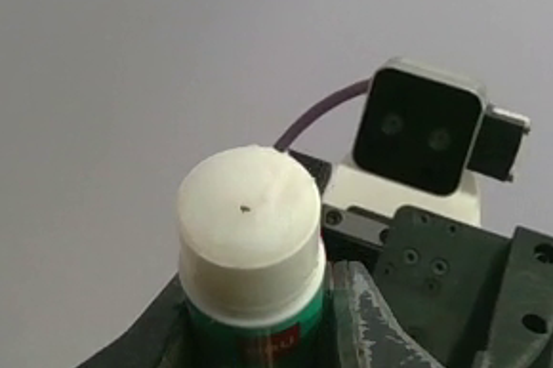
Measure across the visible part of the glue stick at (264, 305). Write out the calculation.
Actual span ≈ 1.8 cm
Endpoints: (189, 305), (321, 305)
Span in pixels = 321 − 189 = 132 px
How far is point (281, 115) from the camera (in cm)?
79.0
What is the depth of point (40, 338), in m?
0.80
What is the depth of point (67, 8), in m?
0.81
